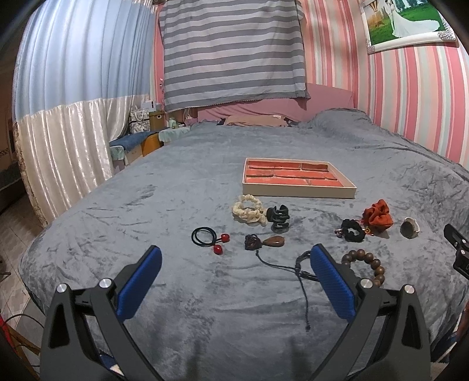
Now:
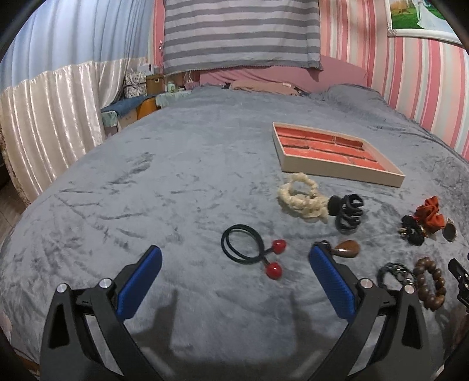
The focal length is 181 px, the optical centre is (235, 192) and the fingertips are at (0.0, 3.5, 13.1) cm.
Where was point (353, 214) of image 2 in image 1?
[278, 218]
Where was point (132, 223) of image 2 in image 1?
[141, 227]
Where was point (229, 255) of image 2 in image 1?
[194, 242]
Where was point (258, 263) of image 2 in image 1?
[211, 246]
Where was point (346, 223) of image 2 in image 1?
[278, 225]
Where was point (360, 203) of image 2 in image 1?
[286, 210]
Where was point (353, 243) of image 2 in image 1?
[279, 237]
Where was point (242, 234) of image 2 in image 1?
[205, 232]
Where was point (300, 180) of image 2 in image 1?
[248, 199]
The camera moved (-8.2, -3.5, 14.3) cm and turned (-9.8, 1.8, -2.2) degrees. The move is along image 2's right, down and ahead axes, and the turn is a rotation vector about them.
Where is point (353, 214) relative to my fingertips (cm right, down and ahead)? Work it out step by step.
Same point in image 1: (278, 218)
Lens distortion: too large to triangulate
Depth: about 19.7 cm
Right of the camera: about 15.4 cm
Down from the camera: about 2.9 cm
From the fingertips = (right, down, depth) - fingertips = (15.4, 2.9, 19.7) - (0.0, 3.5, 13.1) = (15.4, -0.6, 6.6) cm
Is that point where the fingertips would close? no
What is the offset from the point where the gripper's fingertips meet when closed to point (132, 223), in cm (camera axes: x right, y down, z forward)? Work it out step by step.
Same point in image 1: (141, 227)
Lens distortion: noticeable, but triangulation still works here
With the camera's turn undone = (141, 227) rotated by (9.8, -1.8, 2.2) degrees = (135, 192)
Shift in y = 192 - 223 = -31 px
Pixels from centre = 192 - 192 = 0 px
Depth = (focal length * move down - pixels from centre * move ahead) / shift = (181 * (-3.5) - 0 * 14.3) / (-31) = (-633.5 - 0) / (-31) = -633.5 / (-31) = 20.4 cm
Right of the camera: about -13.2 cm
Down from the camera: about 4.0 cm
From the fingertips = (right, down, depth) - fingertips = (-13.2, 4.0, 20.4) - (0.0, 3.5, 13.1) = (-13.2, 0.5, 7.3) cm
Is that point where the fingertips would close? no
